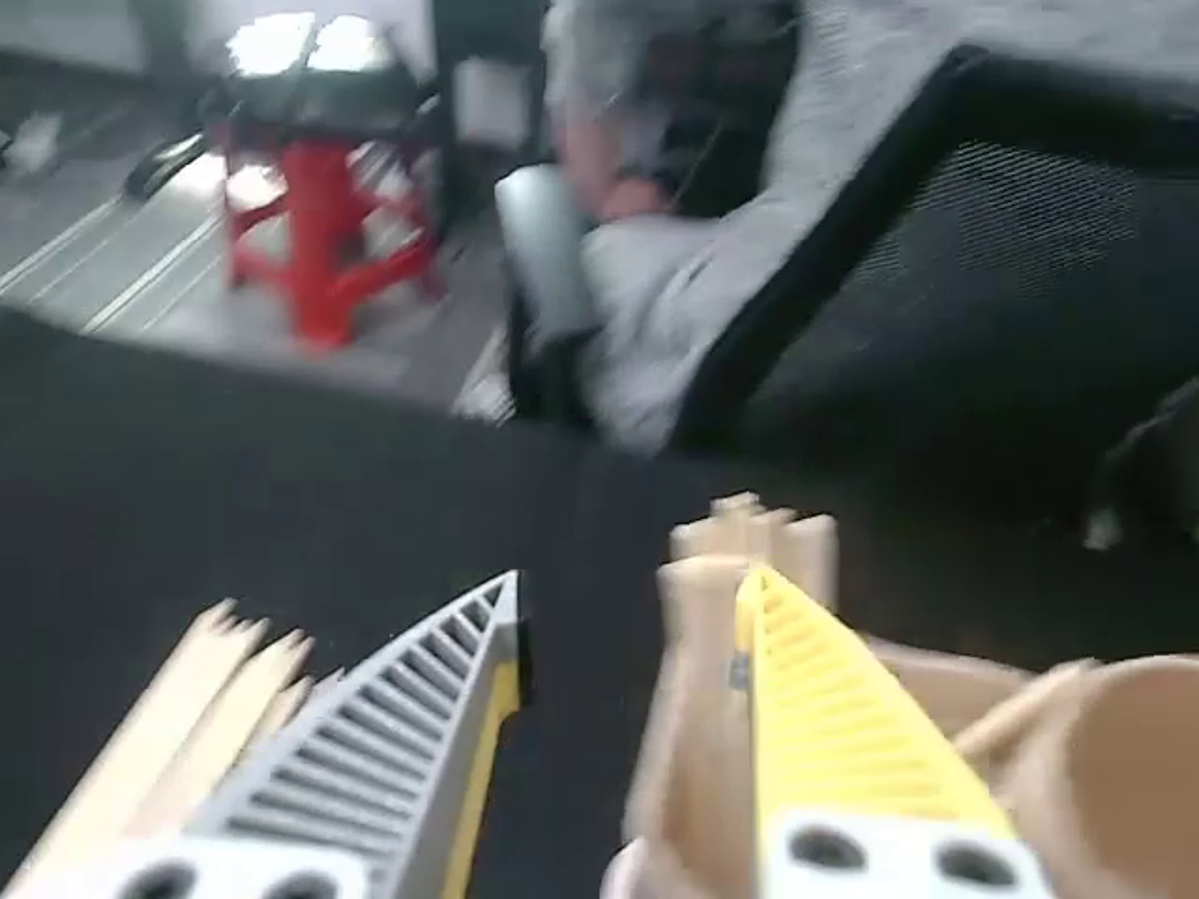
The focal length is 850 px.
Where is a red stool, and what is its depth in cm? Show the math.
Location: (326, 276)
Edge pixels: (282, 146), (359, 303)
Apparent span = sqrt((359 - 282)^2 + (303 - 146)^2) = 175 px
True span: about 29.1 cm
Depth = focal length * true span / apparent span = 850 * 29.1 / 175 = 141.3 cm
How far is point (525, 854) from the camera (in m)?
0.307
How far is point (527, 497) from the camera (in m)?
0.425
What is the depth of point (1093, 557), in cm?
43.7
